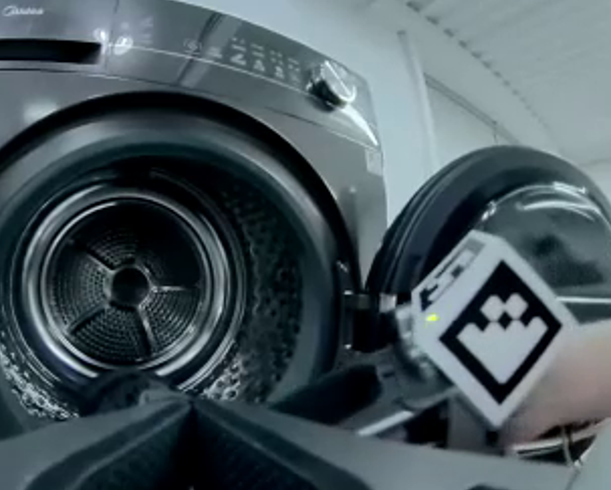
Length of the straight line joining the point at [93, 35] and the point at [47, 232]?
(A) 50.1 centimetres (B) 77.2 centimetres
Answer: (A)
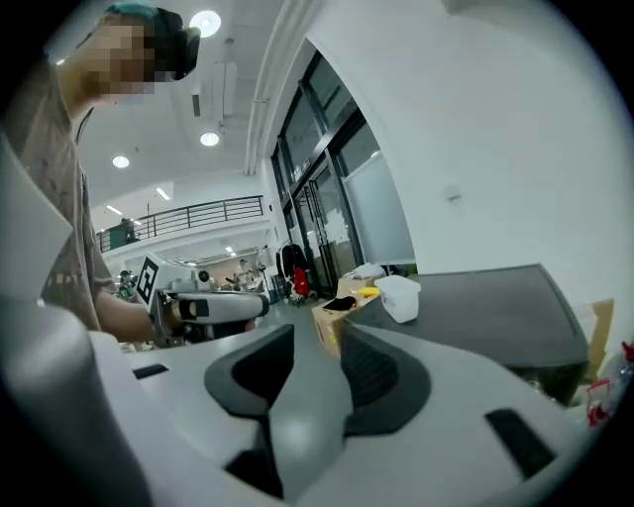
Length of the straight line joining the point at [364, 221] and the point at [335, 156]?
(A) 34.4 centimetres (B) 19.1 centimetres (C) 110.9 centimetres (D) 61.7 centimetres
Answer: (C)
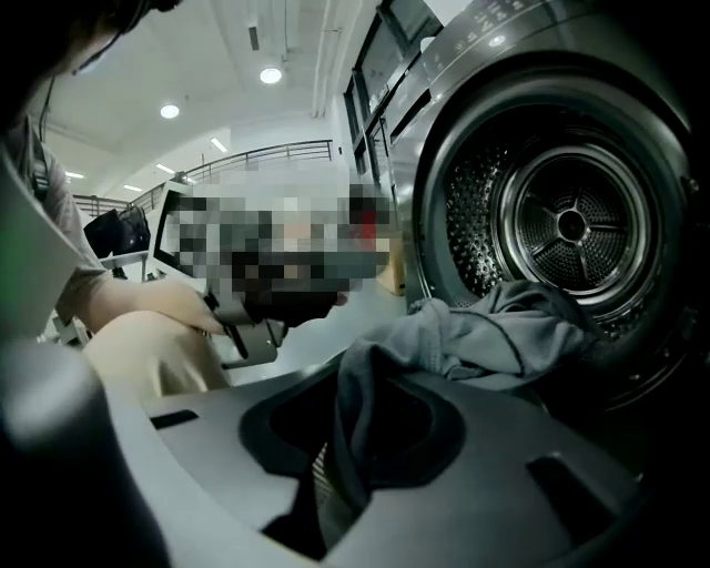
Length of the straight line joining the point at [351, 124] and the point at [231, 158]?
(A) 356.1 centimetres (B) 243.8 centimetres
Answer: (A)
